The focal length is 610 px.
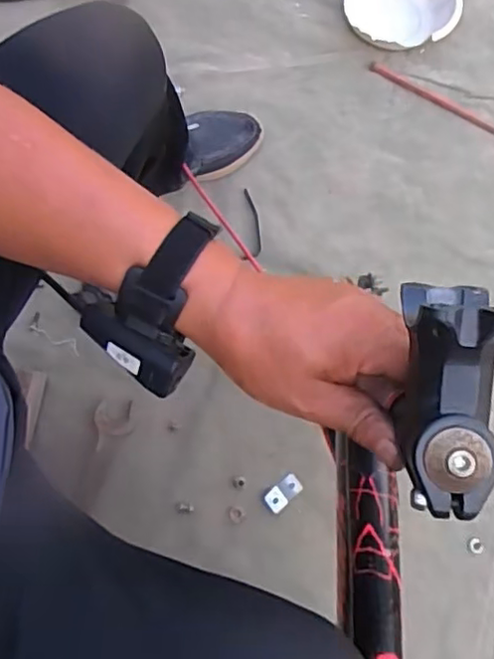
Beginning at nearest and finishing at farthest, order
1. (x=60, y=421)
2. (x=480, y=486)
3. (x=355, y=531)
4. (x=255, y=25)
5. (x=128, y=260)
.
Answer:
(x=480, y=486) → (x=128, y=260) → (x=355, y=531) → (x=60, y=421) → (x=255, y=25)

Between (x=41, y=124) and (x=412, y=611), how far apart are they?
0.767 meters

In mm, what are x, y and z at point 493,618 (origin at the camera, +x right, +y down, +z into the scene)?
(302, 350, 863)

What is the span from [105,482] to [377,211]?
1.800 feet

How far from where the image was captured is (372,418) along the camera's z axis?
336 millimetres

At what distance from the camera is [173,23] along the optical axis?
92.2cm

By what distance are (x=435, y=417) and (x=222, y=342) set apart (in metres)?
0.111

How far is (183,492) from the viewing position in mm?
849

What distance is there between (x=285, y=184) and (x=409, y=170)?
19.3 centimetres

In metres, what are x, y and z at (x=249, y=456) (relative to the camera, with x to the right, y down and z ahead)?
(0.000, 0.163, 0.864)

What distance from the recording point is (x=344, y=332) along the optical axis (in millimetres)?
317

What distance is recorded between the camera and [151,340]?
1.210ft

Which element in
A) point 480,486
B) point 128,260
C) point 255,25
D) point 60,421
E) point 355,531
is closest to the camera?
point 480,486

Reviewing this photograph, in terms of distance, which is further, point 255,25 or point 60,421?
point 255,25

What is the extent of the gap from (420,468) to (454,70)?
33.49 inches

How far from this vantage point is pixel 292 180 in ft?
3.022

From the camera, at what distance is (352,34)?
3.065 ft

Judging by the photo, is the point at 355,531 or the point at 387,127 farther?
the point at 387,127

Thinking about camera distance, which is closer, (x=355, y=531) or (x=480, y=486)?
(x=480, y=486)

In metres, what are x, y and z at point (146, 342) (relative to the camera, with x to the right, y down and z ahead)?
(-0.061, 0.006, 0.368)

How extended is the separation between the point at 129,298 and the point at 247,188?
2.034 feet

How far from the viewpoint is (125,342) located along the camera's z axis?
37.1 cm

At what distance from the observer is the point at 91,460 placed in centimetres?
84.5
